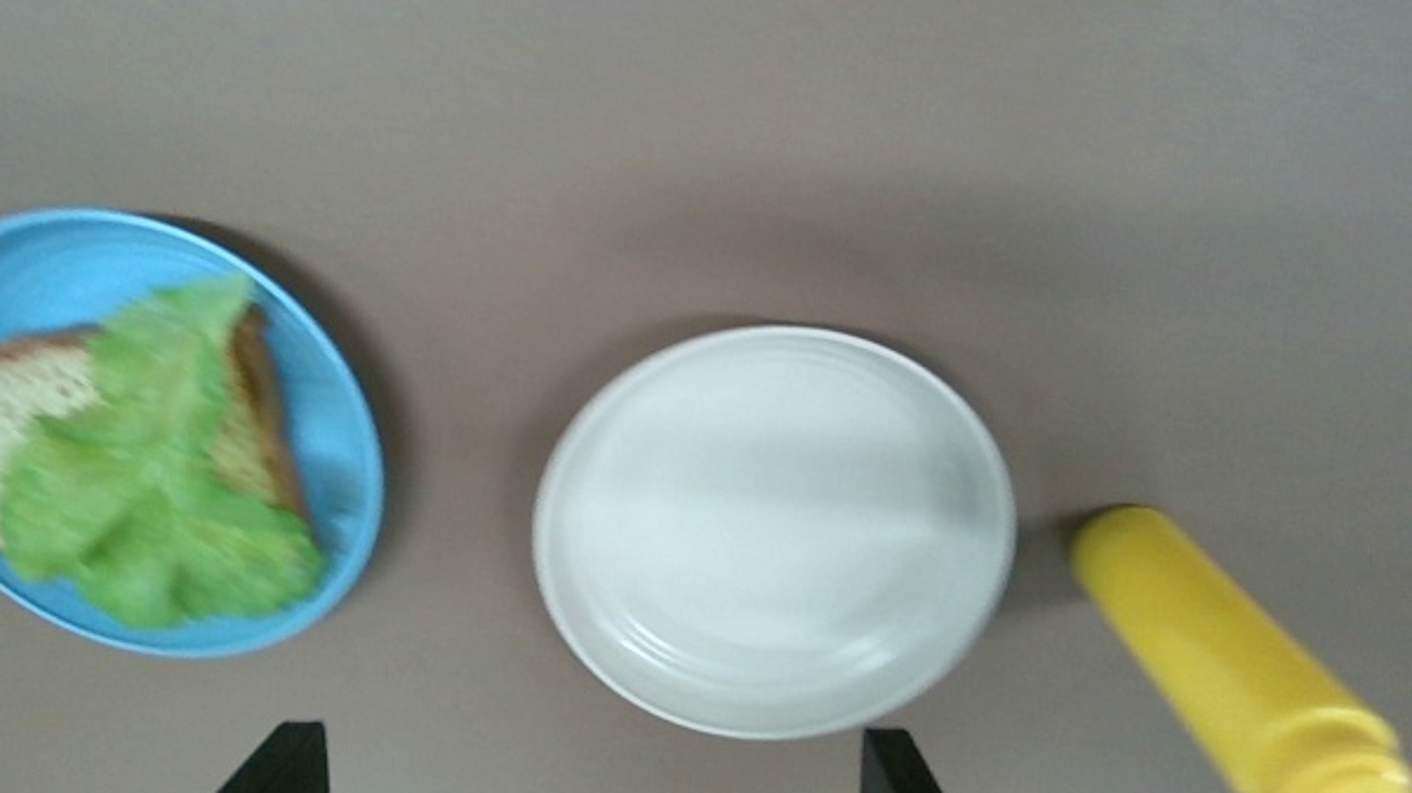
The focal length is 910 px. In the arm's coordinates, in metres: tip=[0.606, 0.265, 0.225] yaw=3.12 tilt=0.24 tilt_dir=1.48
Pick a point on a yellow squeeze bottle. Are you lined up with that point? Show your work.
Yellow squeeze bottle: at (1314, 765)
Where the gripper would land: (640, 384)
Gap right in the picture ≈ 0.207 m
Gap up in the picture ≈ -0.085 m
Picture right, in the arm's axes = (cos(yaw), sin(yaw)) = (cos(3.12), sin(3.12)) = (-1.000, 0.022)
Picture up, in the arm's axes = (-sin(yaw), cos(yaw)) = (-0.022, -1.000)
Move = gap right × picture right + gap up × picture up = 0.207 × (-1.000, 0.022) + (-0.085) × (-0.022, -1.000) = (-0.205, 0.090) m
Goal = tip + move = (0.606, 0.265) + (-0.205, 0.090) = (0.401, 0.355) m
Distance to move = √((-0.205)² + 0.090²) = 0.224 m
Lined up (within 0.02 m)? 0.224 ≥ 0.02, so no
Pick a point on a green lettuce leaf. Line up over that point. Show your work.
Green lettuce leaf: at (118, 507)
Where the gripper would land: (640, 384)
Gap right in the picture ≈ -0.210 m
Gap up in the picture ≈ -0.046 m
Picture right, in the arm's axes = (cos(yaw), sin(yaw)) = (cos(3.12), sin(3.12)) = (-1.000, 0.022)
Picture up, in the arm's axes = (-sin(yaw), cos(yaw)) = (-0.022, -1.000)
Move = gap right × picture right + gap up × picture up = -0.210 × (-1.000, 0.022) + (-0.046) × (-0.022, -1.000) = (0.211, 0.041) m
Goal = tip + move = (0.606, 0.265) + (0.211, 0.041) = (0.817, 0.306) m
Distance to move = √(0.211² + 0.041²) = 0.215 m
Lined up already (within 0.02 m)? 0.215 ≥ 0.02, so no
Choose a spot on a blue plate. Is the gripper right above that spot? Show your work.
Blue plate: at (38, 271)
Where the gripper would land: (640, 384)
Gap right in the picture ≈ -0.238 m
Gap up in the picture ≈ 0.044 m
Picture right, in the arm's axes = (cos(yaw), sin(yaw)) = (cos(3.12), sin(3.12)) = (-1.000, 0.022)
Picture up, in the arm's axes = (-sin(yaw), cos(yaw)) = (-0.022, -1.000)
Move = gap right × picture right + gap up × picture up = -0.238 × (-1.000, 0.022) + 0.044 × (-0.022, -1.000) = (0.237, -0.049) m
Goal = tip + move = (0.606, 0.265) + (0.237, -0.049) = (0.843, 0.216) m
Distance to move = √(0.237² + (-0.049)²) = 0.242 m
Lined up (within 0.02 m)? 0.242 ≥ 0.02, so no
